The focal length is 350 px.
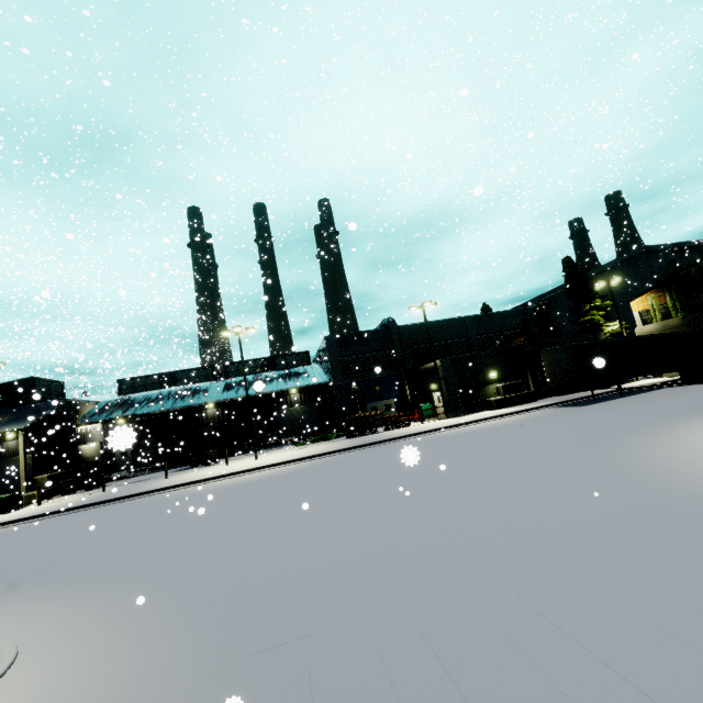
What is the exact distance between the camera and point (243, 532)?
980cm

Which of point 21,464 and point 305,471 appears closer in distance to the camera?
point 305,471

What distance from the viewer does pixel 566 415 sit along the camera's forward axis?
20.2m

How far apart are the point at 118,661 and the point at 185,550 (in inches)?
175

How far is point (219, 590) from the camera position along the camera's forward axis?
257 inches

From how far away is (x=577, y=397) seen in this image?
87.6ft

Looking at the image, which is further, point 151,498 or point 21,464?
point 21,464

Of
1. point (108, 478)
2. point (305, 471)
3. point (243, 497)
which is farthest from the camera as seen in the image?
point (108, 478)

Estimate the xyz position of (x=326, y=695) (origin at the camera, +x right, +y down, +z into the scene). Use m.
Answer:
(-0.26, 3.56, 3.63)

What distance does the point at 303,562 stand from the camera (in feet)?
23.0

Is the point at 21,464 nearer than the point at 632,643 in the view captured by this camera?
No

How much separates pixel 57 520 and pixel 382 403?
26250mm

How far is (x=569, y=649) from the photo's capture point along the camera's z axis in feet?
11.9

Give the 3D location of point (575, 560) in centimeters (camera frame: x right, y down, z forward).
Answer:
(335, 313, 527)

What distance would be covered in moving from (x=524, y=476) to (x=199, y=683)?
29.4 feet

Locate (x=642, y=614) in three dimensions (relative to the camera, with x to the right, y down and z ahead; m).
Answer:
(3.25, 2.95, 3.94)

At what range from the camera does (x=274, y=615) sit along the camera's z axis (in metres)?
5.34

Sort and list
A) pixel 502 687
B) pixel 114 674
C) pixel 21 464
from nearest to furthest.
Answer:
1. pixel 502 687
2. pixel 114 674
3. pixel 21 464

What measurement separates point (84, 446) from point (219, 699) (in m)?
39.2

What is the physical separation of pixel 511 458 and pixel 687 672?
973 cm

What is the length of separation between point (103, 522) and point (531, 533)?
54.5 ft

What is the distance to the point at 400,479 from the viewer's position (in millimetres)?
12477

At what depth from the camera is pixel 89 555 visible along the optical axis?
410 inches
